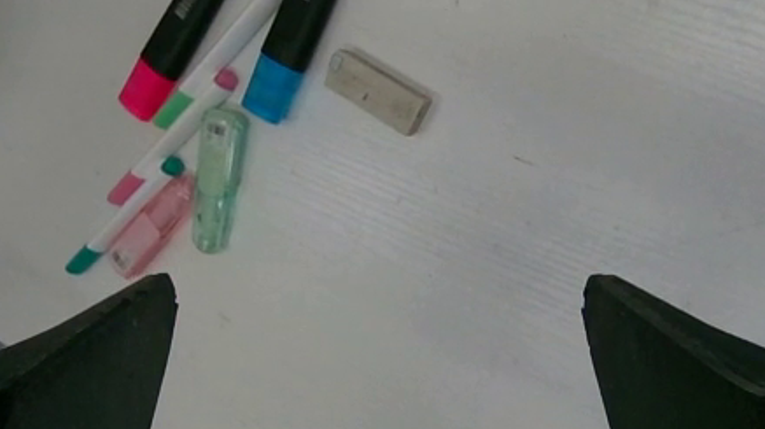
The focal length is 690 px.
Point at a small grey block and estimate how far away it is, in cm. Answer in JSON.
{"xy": [359, 77], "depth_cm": 34.3}
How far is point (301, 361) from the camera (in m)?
0.391
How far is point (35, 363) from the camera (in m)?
0.094
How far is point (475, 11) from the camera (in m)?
0.322
